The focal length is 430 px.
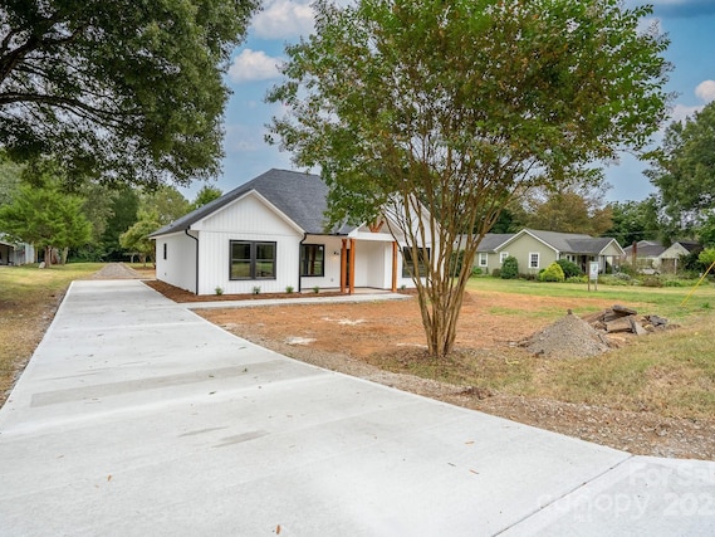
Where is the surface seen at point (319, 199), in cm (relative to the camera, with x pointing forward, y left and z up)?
(2003, 177, 325)

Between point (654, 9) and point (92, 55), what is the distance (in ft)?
33.3

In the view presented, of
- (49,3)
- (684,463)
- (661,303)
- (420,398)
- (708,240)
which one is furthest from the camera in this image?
(708,240)

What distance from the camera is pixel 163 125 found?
9.98 meters

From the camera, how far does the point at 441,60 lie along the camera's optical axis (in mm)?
5662

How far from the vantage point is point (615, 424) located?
13.7ft

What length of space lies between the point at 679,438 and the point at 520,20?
4911mm

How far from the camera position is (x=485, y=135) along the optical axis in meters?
5.73

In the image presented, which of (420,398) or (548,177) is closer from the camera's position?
(420,398)

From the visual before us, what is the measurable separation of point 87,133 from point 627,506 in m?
15.6

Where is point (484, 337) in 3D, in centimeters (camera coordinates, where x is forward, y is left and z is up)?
(939, -280, -153)

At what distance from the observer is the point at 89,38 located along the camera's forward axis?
937 cm

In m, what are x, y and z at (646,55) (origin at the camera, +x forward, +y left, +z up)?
(5.24, -3.56, 2.61)

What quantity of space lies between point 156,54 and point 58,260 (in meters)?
43.0

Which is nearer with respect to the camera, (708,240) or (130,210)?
(708,240)

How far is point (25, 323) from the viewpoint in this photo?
981cm

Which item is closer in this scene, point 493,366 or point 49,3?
point 493,366

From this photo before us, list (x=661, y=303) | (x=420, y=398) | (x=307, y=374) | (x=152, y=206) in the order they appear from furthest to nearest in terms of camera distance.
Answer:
(x=152, y=206)
(x=661, y=303)
(x=307, y=374)
(x=420, y=398)

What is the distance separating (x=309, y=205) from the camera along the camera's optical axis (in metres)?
19.1

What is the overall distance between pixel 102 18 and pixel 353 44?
18.4 ft

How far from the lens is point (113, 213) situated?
1842 inches

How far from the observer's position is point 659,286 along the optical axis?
89.6 feet

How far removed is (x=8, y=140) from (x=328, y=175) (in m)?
12.3
